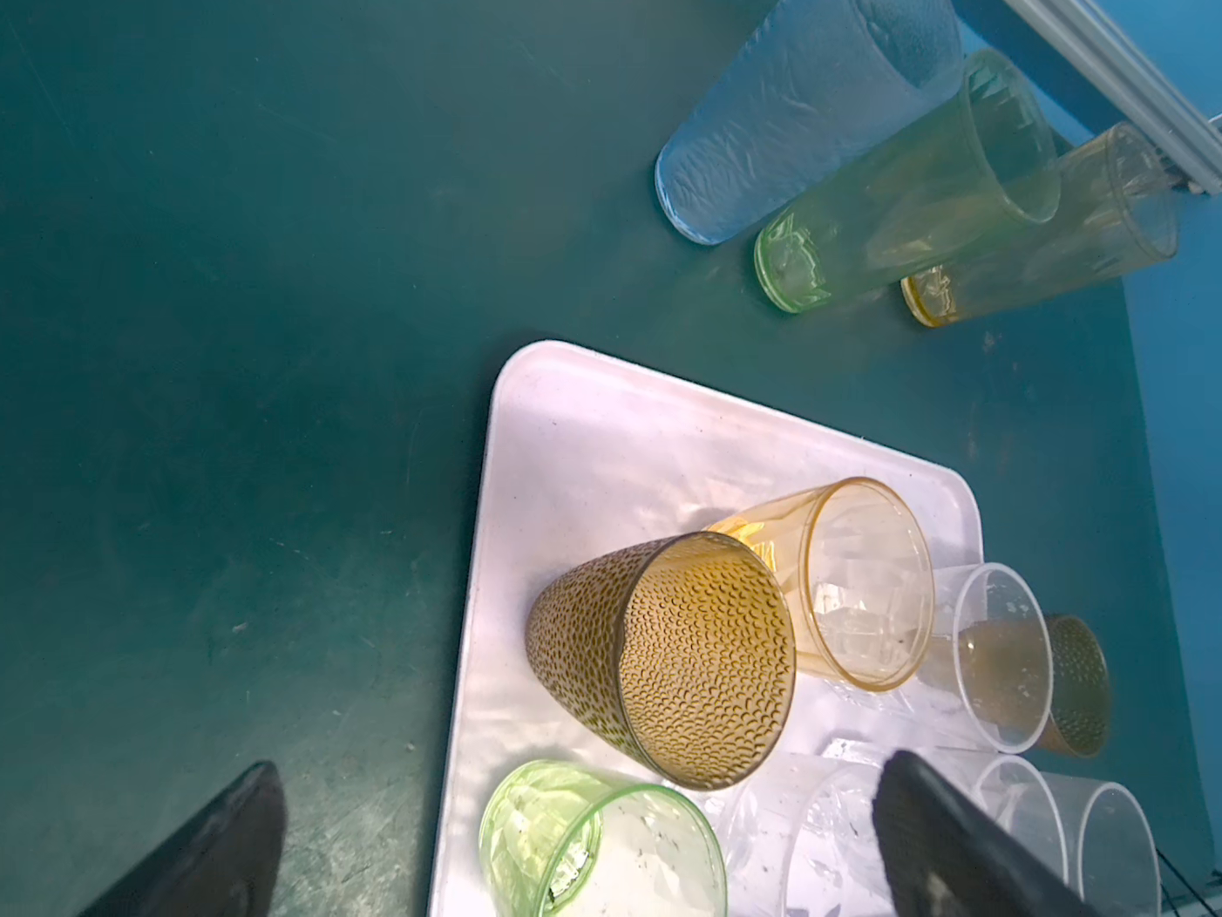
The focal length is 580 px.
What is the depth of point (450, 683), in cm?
24.5
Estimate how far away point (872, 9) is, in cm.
25.1
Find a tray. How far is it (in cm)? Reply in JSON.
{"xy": [622, 453], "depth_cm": 30.1}
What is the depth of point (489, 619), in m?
0.26
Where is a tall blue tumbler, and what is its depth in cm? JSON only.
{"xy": [849, 61], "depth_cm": 23.6}
